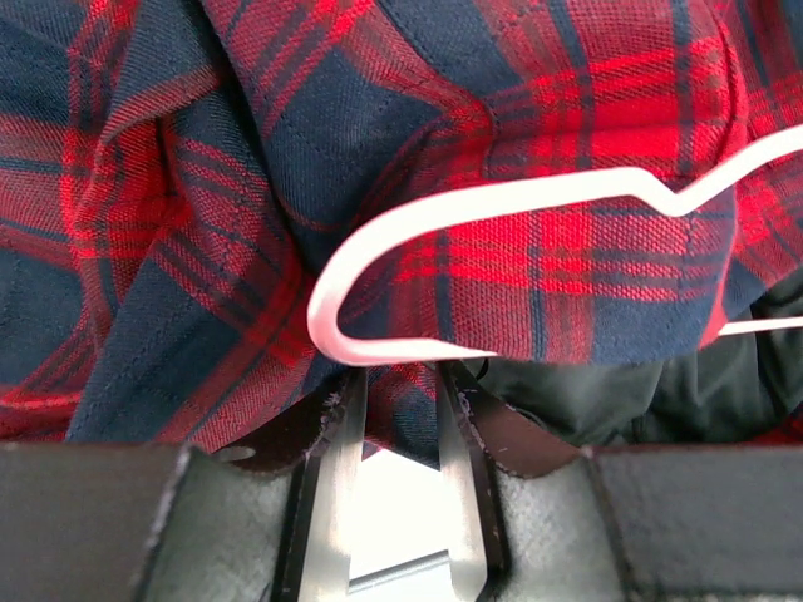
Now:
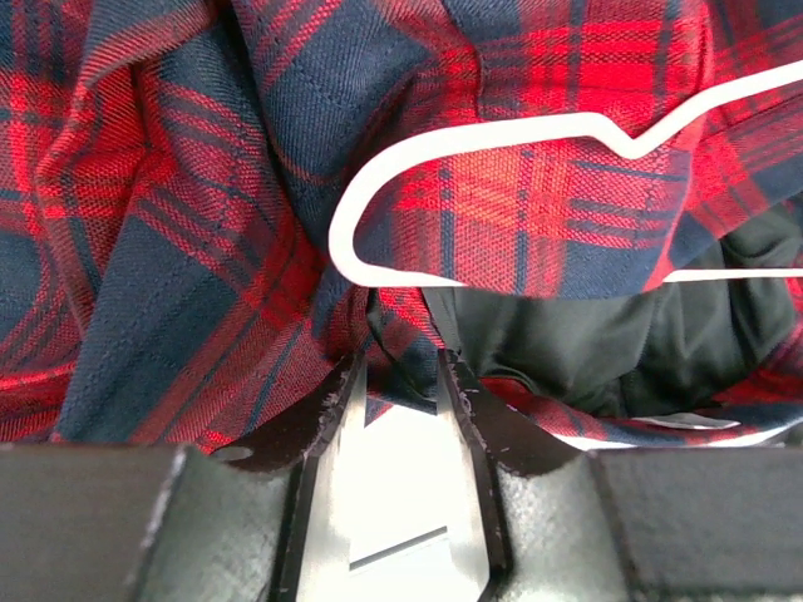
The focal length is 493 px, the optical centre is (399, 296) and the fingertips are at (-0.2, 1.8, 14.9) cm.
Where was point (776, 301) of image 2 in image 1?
[799, 351]
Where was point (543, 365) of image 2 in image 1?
[552, 406]
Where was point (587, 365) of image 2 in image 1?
[597, 407]
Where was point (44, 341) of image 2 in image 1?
[76, 366]
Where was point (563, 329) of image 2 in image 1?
[575, 372]
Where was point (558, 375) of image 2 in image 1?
[567, 415]
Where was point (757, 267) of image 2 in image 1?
[792, 316]
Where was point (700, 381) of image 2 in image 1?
[720, 425]
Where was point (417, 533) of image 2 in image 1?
[419, 554]
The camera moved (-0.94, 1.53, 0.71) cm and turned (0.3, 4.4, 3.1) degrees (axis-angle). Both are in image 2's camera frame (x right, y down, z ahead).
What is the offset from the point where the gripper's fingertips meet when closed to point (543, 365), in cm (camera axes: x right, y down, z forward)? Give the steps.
In image 1: (552, 406)
Lens distortion: small
Without the rotation = (552, 406) rotated by (-0.3, -4.4, -3.1) degrees = (517, 399)
Disparity in y = 399 - 365 = 34 px
Pixels from centre = 399 - 296 = 103 px
Depth = (focal length × move down - pixels from centre × move ahead) / disparity = (493 × 1.53 - 103 × 0.71) / 34 = (754.29 - 73.13) / 34 = 681.16 / 34 = 20.0 cm
Right of the camera = (x - centre x) × depth / focal length = (543 - 399) × 20.0 / 493 = 5.8 cm
Down from the camera = (y - centre y) × depth / focal length = (365 - 296) × 20.0 / 493 = 2.8 cm
From the fingertips = (right, down, depth) - fingertips = (5.8, 2.8, 20.0) - (-0.2, 1.8, 14.9) = (6.0, 1.0, 5.1) cm
Between the fingers? no
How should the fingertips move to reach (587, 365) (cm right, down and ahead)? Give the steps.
In image 1: (597, 407)
Lens distortion: small
Without the rotation = (597, 407) rotated by (-0.3, -4.4, -3.1) degrees = (560, 397)
Disparity in y = 397 - 365 = 32 px
Pixels from centre = 397 - 296 = 101 px
Depth = (focal length × move down - pixels from centre × move ahead) / disparity = (493 × 1.53 - 101 × 0.71) / 32 = (754.29 - 71.71) / 32 = 682.58 / 32 = 21.3 cm
Right of the camera ≈ 8.3 cm
Down from the camera ≈ 3.0 cm
From the fingertips = (right, down, depth) - fingertips = (8.3, 3.0, 21.3) - (-0.2, 1.8, 14.9) = (8.5, 1.2, 6.4) cm
Between the fingers? no
